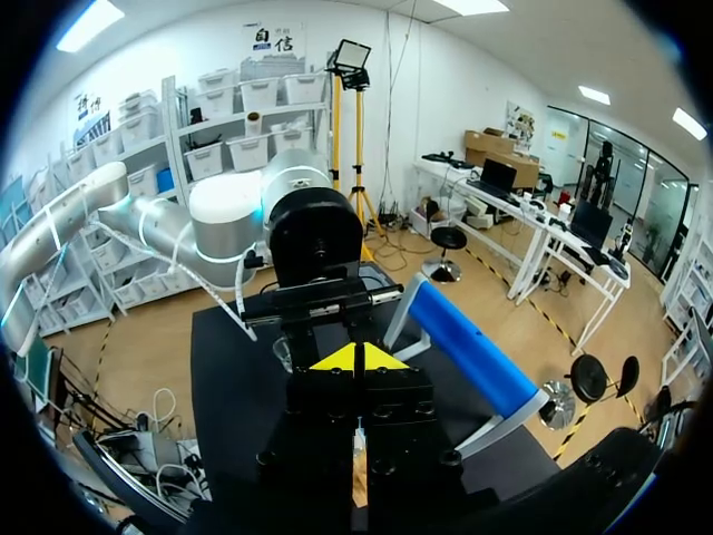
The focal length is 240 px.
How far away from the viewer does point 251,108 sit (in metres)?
1.278

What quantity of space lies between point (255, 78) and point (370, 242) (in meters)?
2.010

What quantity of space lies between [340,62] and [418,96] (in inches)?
58.23

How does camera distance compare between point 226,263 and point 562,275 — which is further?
point 562,275

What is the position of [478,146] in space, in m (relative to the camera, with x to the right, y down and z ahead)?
(1.563, -1.525, 2.591)

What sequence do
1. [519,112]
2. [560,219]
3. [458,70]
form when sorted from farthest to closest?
1. [519,112]
2. [458,70]
3. [560,219]

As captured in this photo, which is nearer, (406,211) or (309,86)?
(309,86)

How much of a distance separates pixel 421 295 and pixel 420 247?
207.2 centimetres

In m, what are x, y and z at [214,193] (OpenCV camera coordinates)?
(-0.183, -0.084, 0.244)

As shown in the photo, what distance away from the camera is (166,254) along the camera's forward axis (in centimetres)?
30.2

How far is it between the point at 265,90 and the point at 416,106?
1767mm

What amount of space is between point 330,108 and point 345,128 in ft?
2.056

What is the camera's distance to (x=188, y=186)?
129.9cm

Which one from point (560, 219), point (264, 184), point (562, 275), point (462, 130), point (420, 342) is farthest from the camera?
point (462, 130)

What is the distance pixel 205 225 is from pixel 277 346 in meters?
0.344

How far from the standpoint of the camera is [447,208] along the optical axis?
263.5 centimetres

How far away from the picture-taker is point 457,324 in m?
0.321

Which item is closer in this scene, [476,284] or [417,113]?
[476,284]

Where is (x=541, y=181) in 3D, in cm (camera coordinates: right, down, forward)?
(382.7, -169.0, 368.1)

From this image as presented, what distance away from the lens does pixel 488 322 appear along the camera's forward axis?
1563 mm

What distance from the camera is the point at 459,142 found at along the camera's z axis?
277.2 cm

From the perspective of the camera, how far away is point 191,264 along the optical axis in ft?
0.993

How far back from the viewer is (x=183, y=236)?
29.2cm
